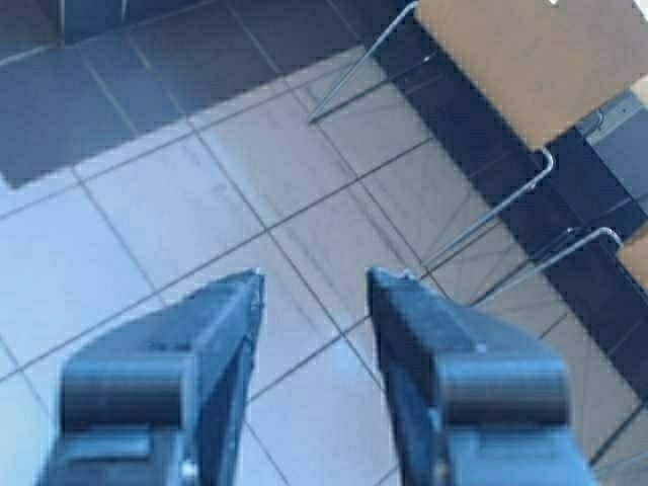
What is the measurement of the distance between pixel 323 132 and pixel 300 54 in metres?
0.217

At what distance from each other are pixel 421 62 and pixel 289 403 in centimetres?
95.7

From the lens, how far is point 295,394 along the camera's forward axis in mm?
1359

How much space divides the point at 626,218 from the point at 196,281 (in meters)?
1.022

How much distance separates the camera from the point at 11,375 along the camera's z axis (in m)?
1.196

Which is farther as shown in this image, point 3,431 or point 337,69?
point 337,69

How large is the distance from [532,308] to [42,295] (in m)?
1.072

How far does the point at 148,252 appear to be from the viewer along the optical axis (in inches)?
53.30

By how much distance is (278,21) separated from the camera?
1.656 m

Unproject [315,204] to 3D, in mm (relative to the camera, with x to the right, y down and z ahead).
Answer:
(-23, -131, 1511)

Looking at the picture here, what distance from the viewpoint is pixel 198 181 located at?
1.442 metres

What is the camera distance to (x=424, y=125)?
1.693 metres

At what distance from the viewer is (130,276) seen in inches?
52.24

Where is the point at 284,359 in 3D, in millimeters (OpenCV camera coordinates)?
(-85, 199, 1365)

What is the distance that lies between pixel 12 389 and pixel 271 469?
495mm

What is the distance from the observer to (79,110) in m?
1.411

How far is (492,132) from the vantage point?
5.729 ft

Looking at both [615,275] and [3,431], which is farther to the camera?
[615,275]

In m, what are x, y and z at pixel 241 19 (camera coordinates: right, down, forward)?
(-0.204, -0.587, 1.623)

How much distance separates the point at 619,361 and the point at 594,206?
381 millimetres
